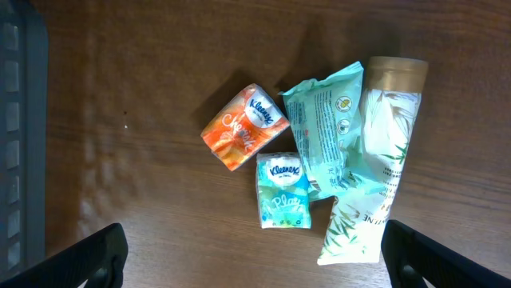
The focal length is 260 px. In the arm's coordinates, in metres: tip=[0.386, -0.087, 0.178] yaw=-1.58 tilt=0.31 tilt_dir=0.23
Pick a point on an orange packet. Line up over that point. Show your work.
Orange packet: pixel (251, 121)
Spot straight below the gripper: (268, 152)
Gap right in the image ~ -0.017 m
Gap up in the image ~ 0.031 m
Image right, in the arm's axes = (cos(yaw), sin(yaw)) = (cos(-1.58), sin(-1.58)) = (-0.009, -1.000)
Image up, in the arm's axes = (-sin(yaw), cos(yaw)) = (1.000, -0.009)
Move = gap right * image right + gap up * image up = -0.017 * (-0.009, -1.000) + 0.031 * (1.000, -0.009) = (0.031, 0.017) m
New position = tip + move = (0.386, -0.087) + (0.031, 0.017) = (0.417, -0.070) m
Distance to move = sqrt(0.031**2 + 0.017**2) = 0.035 m
Lined up already (within 0.02 m)? 0.035 >= 0.02, so no
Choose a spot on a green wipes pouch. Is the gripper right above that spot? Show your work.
Green wipes pouch: pixel (283, 182)
Spot straight below the gripper: (268, 152)
Gap right in the image ~ 0.015 m
Gap up in the image ~ -0.028 m
Image right, in the arm's axes = (cos(yaw), sin(yaw)) = (cos(-1.58), sin(-1.58)) = (-0.009, -1.000)
Image up, in the arm's axes = (-sin(yaw), cos(yaw)) = (1.000, -0.009)
Move = gap right * image right + gap up * image up = 0.015 * (-0.009, -1.000) + (-0.028) * (1.000, -0.009) = (-0.028, -0.015) m
New position = tip + move = (0.386, -0.087) + (-0.028, -0.015) = (0.358, -0.102) m
Distance to move = sqrt((-0.028)**2 + (-0.015)**2) = 0.032 m
Lined up (within 0.02 m)? 0.032 >= 0.02, so no
